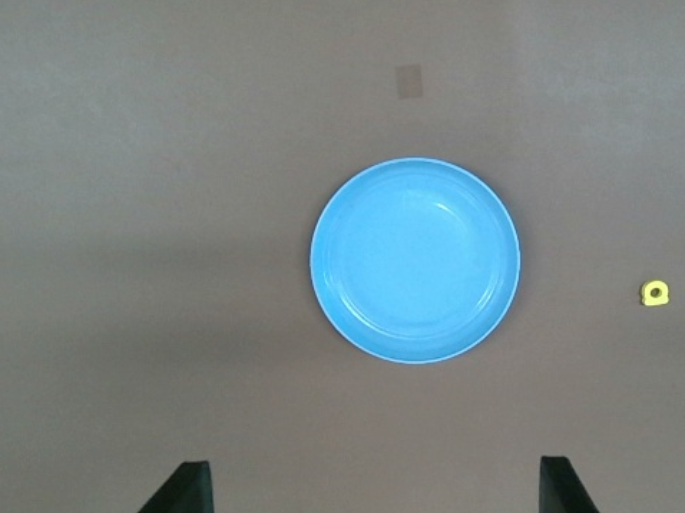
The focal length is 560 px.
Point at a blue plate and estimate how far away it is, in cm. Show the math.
Position in the image: (414, 245)
Endpoints: (311, 260), (519, 260)
Size in the image = 519 - 311 = 208 px
Real size ≈ 19.7 cm
Distance = focal length × real size / size in the image = 560 × 19.7 / 208 = 53.0 cm
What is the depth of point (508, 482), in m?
0.591
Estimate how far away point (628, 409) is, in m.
0.578
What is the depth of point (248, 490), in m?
0.589
